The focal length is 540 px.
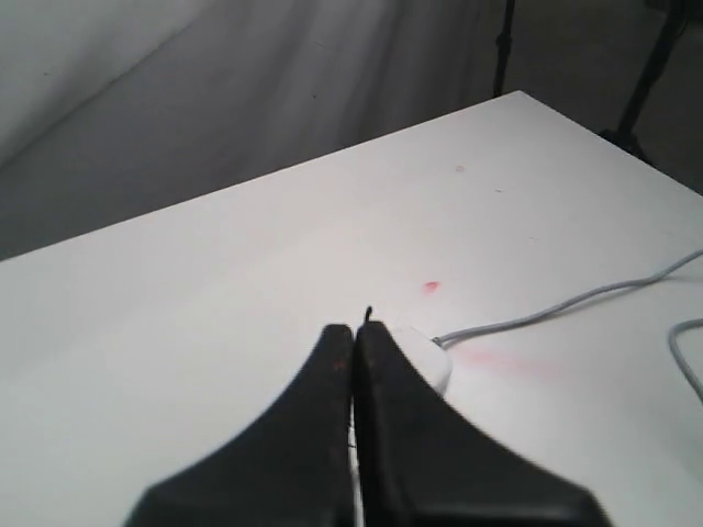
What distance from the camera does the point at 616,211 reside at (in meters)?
0.802

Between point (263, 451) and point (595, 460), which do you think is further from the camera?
point (595, 460)

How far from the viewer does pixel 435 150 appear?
2.943 ft

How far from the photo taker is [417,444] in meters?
0.069

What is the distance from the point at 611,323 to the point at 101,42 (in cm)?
85.3

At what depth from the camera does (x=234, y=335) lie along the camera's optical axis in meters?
0.588

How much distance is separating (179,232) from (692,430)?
0.620 metres

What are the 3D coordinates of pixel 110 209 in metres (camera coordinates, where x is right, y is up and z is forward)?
(-0.471, 0.059, 1.072)

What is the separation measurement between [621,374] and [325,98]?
93.5 centimetres

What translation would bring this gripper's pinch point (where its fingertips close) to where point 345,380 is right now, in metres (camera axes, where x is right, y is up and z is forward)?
(-0.002, 0.008, -0.030)

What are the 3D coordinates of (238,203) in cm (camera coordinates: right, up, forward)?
(-15.6, 5.0, 76.0)

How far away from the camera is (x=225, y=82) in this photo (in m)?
1.091

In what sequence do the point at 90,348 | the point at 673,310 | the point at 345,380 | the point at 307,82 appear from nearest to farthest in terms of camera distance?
the point at 345,380
the point at 90,348
the point at 673,310
the point at 307,82

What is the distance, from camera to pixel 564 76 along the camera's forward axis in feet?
5.031

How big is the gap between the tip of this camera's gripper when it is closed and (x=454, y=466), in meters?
0.058

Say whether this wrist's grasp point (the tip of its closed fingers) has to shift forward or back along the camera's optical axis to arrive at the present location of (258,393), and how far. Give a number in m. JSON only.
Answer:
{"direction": "forward", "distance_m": 0.417}

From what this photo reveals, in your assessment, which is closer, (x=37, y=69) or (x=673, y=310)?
(x=673, y=310)

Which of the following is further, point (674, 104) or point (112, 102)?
point (674, 104)

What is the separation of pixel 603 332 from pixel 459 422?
2.045 feet

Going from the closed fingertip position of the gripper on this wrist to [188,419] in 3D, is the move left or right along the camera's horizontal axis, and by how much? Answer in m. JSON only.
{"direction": "left", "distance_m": 0.153}

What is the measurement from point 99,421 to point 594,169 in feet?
2.573

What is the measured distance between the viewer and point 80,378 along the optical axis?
0.539 metres

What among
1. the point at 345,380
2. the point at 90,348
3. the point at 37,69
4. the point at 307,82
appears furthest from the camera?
the point at 307,82

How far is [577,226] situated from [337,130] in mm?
766

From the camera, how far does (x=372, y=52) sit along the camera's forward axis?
1.321 meters

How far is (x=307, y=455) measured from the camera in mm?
66

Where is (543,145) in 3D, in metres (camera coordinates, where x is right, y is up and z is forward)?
(0.330, 0.160, 0.927)
